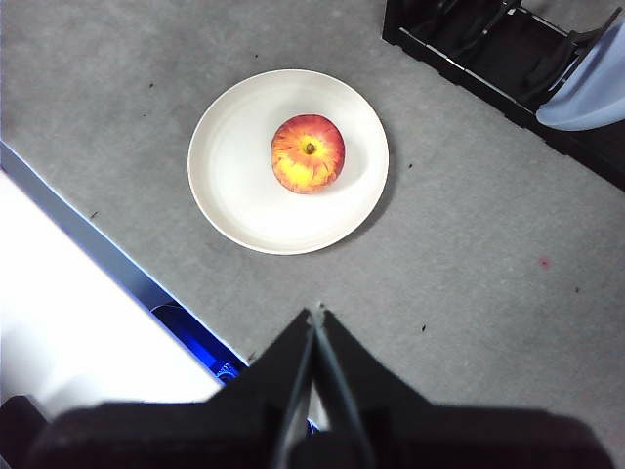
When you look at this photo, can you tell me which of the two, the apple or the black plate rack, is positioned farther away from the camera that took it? I think the black plate rack.
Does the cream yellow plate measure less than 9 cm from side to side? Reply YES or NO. NO
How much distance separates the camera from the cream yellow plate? About 45.2 cm from the camera.
